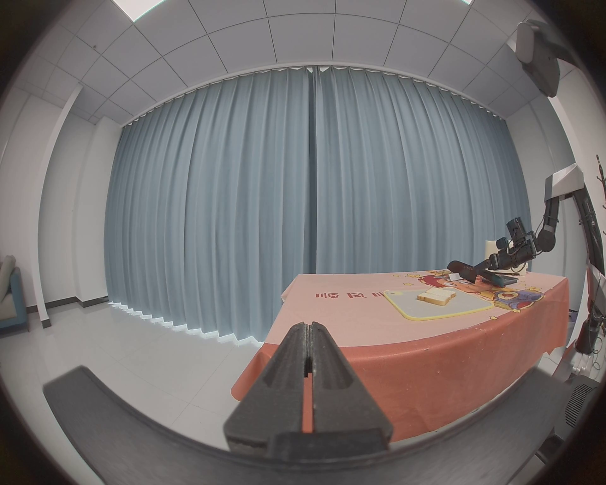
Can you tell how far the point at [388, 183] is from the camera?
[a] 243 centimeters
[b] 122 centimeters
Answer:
b
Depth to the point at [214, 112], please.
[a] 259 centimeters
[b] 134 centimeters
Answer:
b
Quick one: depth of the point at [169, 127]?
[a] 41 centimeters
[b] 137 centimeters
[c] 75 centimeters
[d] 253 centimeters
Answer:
b
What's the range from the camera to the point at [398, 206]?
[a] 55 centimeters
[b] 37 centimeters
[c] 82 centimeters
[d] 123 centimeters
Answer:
d
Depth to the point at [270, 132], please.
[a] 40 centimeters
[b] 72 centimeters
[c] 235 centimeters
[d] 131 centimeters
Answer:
d
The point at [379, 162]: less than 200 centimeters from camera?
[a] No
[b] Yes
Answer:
b
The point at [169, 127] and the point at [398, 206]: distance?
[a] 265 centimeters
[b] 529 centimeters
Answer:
a
